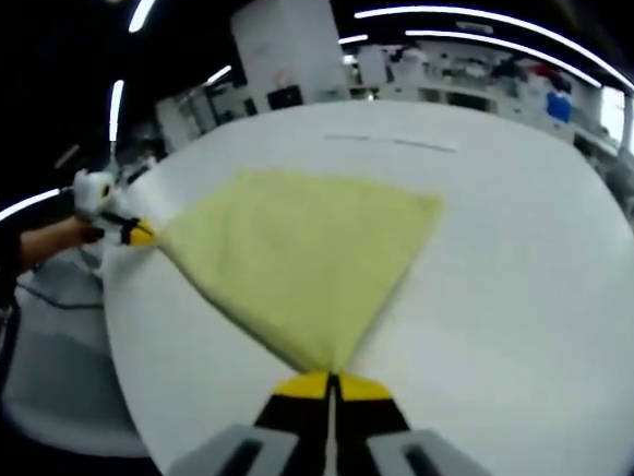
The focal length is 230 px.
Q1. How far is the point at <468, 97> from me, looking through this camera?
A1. Looks like 201.3 cm.

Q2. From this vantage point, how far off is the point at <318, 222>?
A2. The point at <318, 222> sits about 22.7 cm away.

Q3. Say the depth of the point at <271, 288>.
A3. About 17.7 cm from the camera.

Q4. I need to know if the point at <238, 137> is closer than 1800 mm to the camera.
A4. yes

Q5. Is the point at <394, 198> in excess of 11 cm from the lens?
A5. yes

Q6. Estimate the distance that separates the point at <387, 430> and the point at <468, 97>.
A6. Around 328.1 cm.

